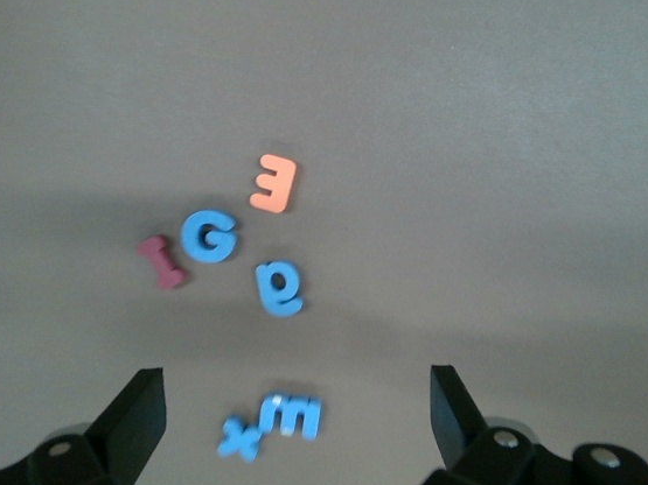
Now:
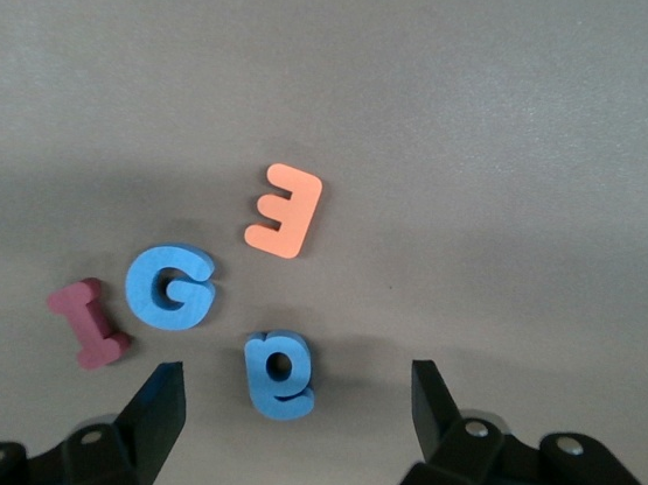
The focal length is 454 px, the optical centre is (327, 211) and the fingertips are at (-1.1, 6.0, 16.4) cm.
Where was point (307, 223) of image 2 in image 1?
[288, 190]
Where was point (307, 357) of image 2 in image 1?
[296, 275]
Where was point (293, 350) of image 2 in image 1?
[286, 271]
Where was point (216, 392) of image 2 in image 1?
[241, 302]
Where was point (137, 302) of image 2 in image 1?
[189, 246]
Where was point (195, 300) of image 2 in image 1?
[224, 242]
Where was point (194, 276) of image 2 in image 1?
[222, 228]
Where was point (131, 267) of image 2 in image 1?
[183, 225]
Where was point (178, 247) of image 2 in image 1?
[211, 211]
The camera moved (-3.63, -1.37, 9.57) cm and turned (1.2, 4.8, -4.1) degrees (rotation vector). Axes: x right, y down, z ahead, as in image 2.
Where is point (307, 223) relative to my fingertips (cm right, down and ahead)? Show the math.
In image 1: (288, 190)
Lens distortion: small
Without the rotation = (288, 190) rotated by (-1.2, -4.8, 4.1) degrees = (251, 195)
Parallax in x = 251 - 307 = -56 px
Pixels from centre = 251 - 327 = -76 px
Depth = (focal length * move right - pixels from centre * move ahead) / parallax = (454 * (-3.63) - (-76) * 9.57) / (-56) = (-1648.02 - (-727.32)) / (-56) = -920.7 / (-56) = 16.4 cm
Right of the camera = (x - centre x) * depth / focal length = (307 - 327) * 16.4 / 454 = -0.7 cm
Down from the camera = (y - centre y) * depth / focal length = (223 - 211) * 16.4 / 454 = 0.4 cm
Offset = (right, down, depth) - fingertips = (-0.7, 0.4, 16.4) - (-1.1, 6.0, 16.4) = (0.4, -5.6, 0.0) cm
Is that point where the fingertips would close? no
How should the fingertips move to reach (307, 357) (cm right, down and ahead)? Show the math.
In image 1: (296, 275)
Lens distortion: small
Without the rotation = (296, 275) rotated by (-1.2, -4.8, 4.1) degrees = (252, 282)
Parallax in y = 282 - 357 = -75 px
Pixels from centre = 282 - 211 = 71 px
Depth = (focal length * move down - pixels from centre * move ahead) / parallax = (454 * (-1.37) - 71 * 9.57) / (-75) = (-621.98 - 679.47) / (-75) = -1301.45 / (-75) = 17.4 cm
Right of the camera = (x - centre x) * depth / focal length = (307 - 327) * 17.4 / 454 = -0.8 cm
Down from the camera = (y - centre y) * depth / focal length = (357 - 211) * 17.4 / 454 = 5.6 cm
Offset = (right, down, depth) - fingertips = (-0.8, 5.6, 17.4) - (-1.1, 6.0, 16.4) = (0.3, -0.4, 1.0) cm
Is that point where the fingertips would close? maybe
